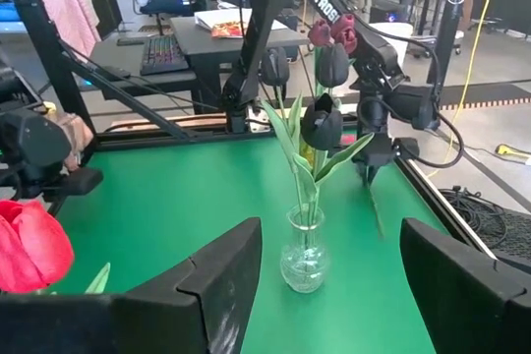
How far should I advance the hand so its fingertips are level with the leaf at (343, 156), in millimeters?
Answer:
200
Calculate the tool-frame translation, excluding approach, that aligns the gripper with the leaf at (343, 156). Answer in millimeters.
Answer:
right 28, down 32
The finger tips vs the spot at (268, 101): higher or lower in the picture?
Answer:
Lower.
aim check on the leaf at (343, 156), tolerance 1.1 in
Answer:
No.
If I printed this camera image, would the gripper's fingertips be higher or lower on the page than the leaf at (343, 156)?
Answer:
Lower.
